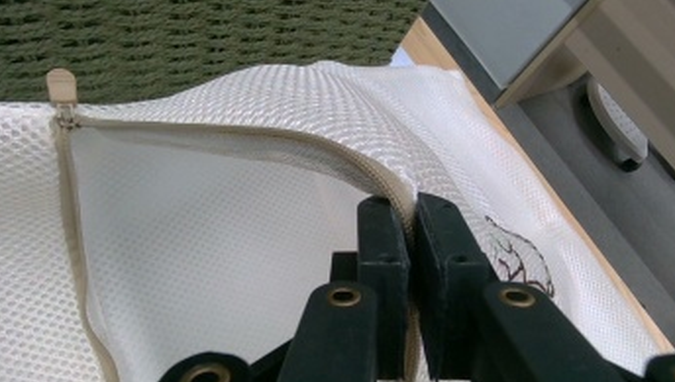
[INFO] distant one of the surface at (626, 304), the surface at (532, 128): the surface at (532, 128)
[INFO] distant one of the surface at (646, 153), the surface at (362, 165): the surface at (646, 153)
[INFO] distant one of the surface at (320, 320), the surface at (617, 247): the surface at (617, 247)
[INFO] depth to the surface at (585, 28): 1.2 metres
